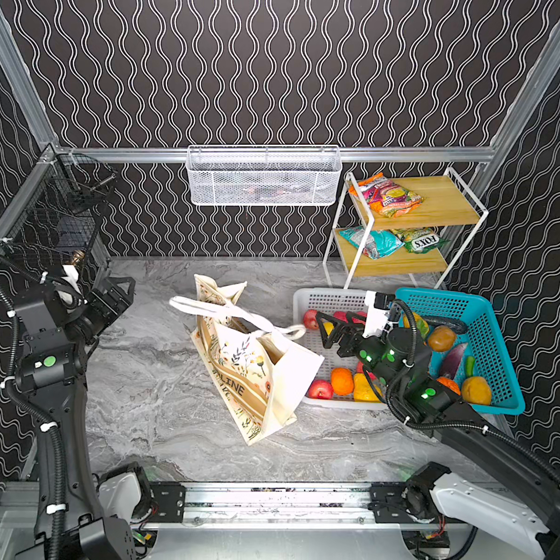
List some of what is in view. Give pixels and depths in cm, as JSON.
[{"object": "cream canvas grocery bag", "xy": [260, 383], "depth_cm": 74.6}, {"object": "teal plastic basket", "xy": [474, 312], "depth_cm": 101.1}, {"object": "teal snack bag lower shelf", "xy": [377, 244], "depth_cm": 101.8}, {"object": "dark green cucumber", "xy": [459, 328], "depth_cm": 100.4}, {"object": "green white snack bag", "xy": [417, 241], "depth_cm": 101.7}, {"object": "white wooden two-tier shelf", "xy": [381, 236], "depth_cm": 101.7}]
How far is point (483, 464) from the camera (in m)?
0.507
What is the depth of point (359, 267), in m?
0.941
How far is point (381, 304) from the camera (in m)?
0.650
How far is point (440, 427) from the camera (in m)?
0.543
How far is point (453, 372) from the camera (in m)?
0.922
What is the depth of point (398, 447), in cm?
83.7
